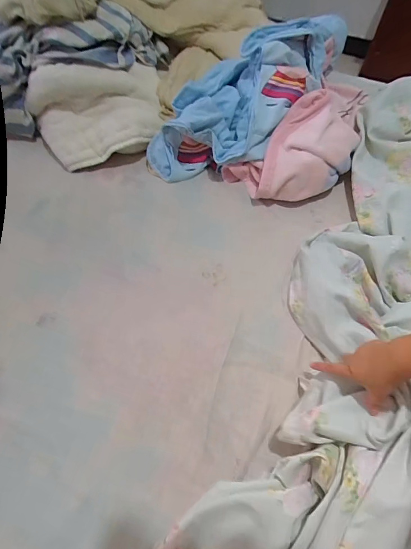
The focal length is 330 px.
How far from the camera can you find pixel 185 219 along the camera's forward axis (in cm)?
83.0

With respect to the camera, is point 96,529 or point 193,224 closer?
point 96,529

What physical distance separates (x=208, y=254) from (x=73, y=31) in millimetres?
605

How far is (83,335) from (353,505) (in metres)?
0.549

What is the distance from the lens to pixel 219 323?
0.687 m

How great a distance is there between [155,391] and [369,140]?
78.0 centimetres

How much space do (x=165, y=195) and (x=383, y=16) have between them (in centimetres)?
123.3

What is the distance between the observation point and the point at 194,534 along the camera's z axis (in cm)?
49.4

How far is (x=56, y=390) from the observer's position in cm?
63.7

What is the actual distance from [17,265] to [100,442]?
0.409 m

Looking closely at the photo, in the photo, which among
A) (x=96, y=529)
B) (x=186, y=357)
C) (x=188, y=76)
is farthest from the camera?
(x=188, y=76)

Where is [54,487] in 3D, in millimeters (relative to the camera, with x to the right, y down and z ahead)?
(-251, 355, 547)

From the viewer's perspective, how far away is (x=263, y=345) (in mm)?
668

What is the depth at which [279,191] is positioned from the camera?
0.805m

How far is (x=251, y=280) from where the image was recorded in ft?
2.415

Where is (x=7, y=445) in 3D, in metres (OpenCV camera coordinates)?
(-0.349, 0.301, 0.576)

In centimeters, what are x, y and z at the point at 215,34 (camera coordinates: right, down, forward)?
(2.8, -68.3, 93.3)

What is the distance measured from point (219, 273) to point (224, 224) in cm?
13.7

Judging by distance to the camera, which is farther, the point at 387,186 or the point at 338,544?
the point at 387,186

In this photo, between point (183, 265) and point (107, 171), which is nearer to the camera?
point (183, 265)

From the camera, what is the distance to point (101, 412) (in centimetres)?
61.7

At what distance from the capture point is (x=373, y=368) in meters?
0.500

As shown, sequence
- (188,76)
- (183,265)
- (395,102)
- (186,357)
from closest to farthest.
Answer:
(186,357) → (183,265) → (395,102) → (188,76)
